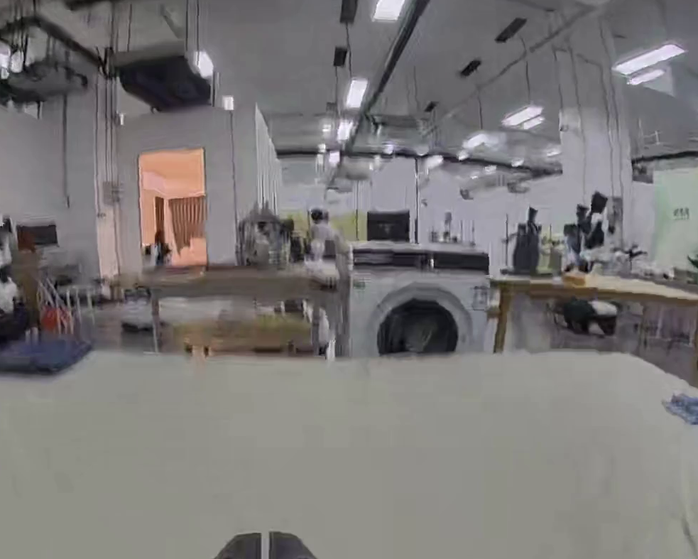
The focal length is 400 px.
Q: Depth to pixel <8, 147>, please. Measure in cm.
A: 401.0
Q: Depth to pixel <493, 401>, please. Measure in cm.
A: 80.0
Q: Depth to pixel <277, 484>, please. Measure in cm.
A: 47.4
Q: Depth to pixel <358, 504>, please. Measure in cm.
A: 44.8
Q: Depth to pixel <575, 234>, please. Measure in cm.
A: 489.0
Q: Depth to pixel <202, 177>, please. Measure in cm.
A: 621.2
